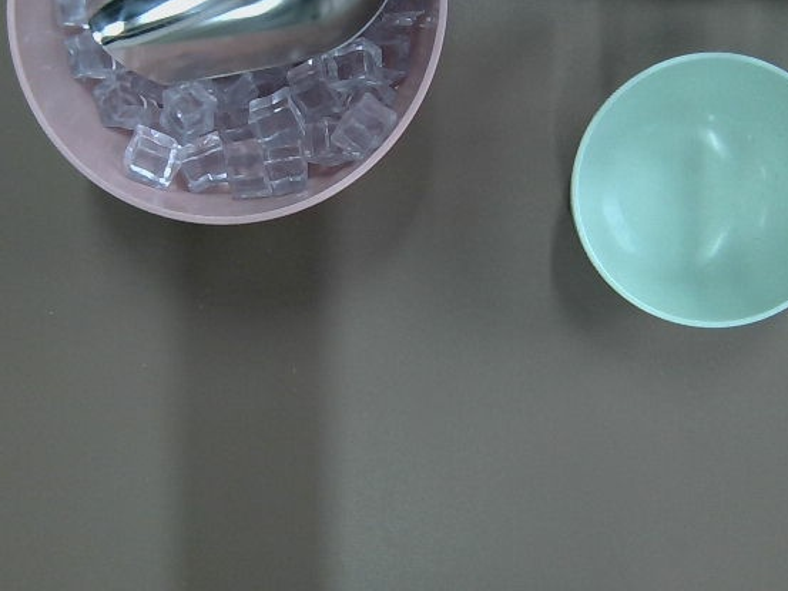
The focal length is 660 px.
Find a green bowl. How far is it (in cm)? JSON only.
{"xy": [696, 181], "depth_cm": 37.4}
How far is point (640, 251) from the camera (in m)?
0.374
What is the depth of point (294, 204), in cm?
30.0
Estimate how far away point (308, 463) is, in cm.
39.0
